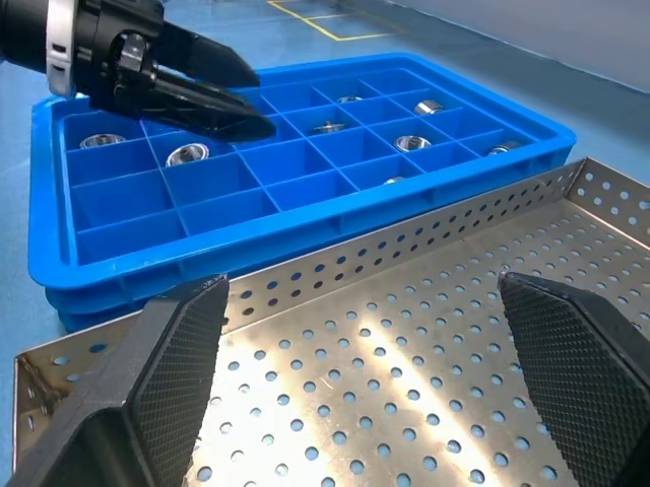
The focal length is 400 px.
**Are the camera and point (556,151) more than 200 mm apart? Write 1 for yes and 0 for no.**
1

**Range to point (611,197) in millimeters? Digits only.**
334

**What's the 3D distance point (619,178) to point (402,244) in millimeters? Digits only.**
206

